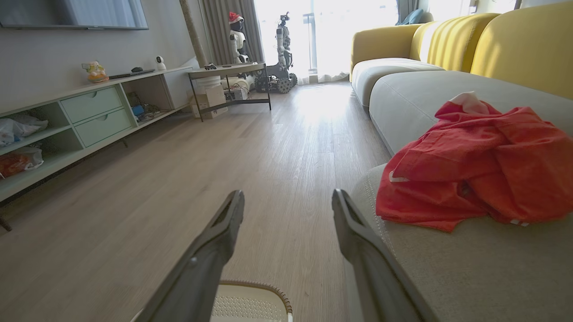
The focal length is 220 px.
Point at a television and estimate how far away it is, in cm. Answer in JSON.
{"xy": [116, 19], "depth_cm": 187.5}
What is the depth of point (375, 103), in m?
1.371
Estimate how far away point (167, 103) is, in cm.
204.6
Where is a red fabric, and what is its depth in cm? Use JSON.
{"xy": [486, 166], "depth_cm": 26.0}
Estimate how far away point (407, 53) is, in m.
2.350
